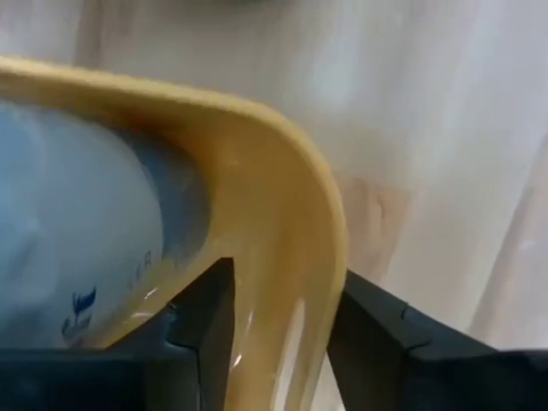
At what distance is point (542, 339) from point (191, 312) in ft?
0.577

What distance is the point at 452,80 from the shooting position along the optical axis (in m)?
0.154

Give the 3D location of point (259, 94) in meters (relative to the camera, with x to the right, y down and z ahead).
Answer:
(-0.006, -0.046, 0.154)

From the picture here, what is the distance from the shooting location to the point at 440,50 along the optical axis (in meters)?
0.152

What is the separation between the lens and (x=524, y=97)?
0.510 ft

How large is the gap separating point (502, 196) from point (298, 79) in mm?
99

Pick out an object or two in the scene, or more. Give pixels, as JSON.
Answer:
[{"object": "pale blue-white can", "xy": [11, 230]}]

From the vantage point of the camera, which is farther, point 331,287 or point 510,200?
point 510,200

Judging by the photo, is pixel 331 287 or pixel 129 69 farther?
pixel 129 69

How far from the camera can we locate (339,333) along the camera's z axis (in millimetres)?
87

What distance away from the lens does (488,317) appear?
172mm

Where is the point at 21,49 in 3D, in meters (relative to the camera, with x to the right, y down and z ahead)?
(-0.109, -0.067, 0.150)

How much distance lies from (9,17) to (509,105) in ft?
0.691

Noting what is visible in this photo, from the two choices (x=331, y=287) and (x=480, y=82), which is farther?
(x=480, y=82)

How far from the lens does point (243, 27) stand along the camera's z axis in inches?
5.89

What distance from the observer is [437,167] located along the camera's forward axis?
0.160 m

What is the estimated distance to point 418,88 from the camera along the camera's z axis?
0.155 meters

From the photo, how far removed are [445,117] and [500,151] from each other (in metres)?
0.027
